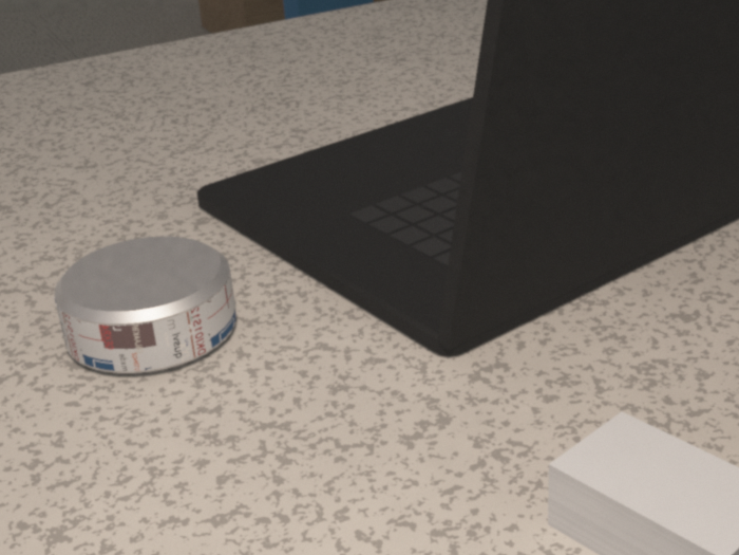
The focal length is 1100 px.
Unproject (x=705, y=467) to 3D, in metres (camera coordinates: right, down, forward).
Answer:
(0.120, 0.068, 0.390)

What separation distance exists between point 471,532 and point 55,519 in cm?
16.3

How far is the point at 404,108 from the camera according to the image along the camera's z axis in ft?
2.690

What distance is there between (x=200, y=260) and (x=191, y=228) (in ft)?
0.390

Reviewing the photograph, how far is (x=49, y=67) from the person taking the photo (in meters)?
0.968

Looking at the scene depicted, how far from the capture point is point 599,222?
52.9 centimetres

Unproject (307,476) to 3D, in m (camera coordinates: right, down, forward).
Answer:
(-0.025, 0.081, 0.446)

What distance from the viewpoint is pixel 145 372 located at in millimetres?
516

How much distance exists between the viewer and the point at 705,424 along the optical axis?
0.459m

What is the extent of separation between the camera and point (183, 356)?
1.699ft

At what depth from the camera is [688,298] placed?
55.0cm

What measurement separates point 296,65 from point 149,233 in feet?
1.051

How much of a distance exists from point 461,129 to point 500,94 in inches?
12.37

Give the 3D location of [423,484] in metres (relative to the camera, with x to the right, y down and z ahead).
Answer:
(0.022, 0.082, 0.436)

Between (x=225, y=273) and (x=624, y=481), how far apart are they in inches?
9.10

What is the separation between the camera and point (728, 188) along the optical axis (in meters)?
0.595

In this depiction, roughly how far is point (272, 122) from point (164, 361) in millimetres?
335

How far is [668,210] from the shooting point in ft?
1.857
